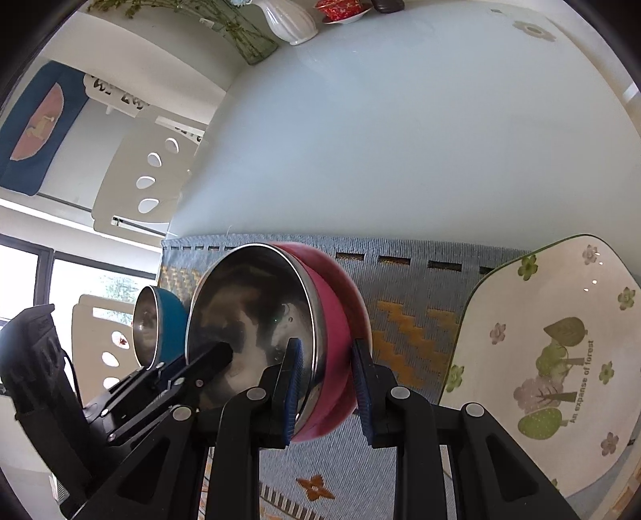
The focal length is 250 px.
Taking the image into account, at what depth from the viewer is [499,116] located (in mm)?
150

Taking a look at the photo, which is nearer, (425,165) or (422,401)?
(422,401)

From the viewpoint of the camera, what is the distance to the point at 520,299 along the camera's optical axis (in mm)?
118

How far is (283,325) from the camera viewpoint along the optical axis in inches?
6.82

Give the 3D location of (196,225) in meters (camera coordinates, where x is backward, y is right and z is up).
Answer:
(-0.345, -0.199, 0.092)

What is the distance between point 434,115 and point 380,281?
0.586 feet

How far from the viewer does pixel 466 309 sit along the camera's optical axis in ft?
0.40

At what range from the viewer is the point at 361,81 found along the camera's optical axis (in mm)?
238

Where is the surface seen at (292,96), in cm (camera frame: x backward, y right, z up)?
(-29.9, -4.8, 29.0)

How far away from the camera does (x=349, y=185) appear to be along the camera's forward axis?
21.9 cm

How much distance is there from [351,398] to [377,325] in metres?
0.07

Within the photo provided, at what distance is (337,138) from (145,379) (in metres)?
0.29

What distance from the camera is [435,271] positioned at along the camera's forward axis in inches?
6.62

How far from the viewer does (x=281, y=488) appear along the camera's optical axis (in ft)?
0.65

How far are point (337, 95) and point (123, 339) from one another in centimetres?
66.0

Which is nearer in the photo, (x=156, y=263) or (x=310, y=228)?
(x=310, y=228)

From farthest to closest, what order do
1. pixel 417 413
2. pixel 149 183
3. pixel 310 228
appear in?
pixel 149 183 → pixel 310 228 → pixel 417 413

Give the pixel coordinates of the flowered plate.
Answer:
[561, 360]
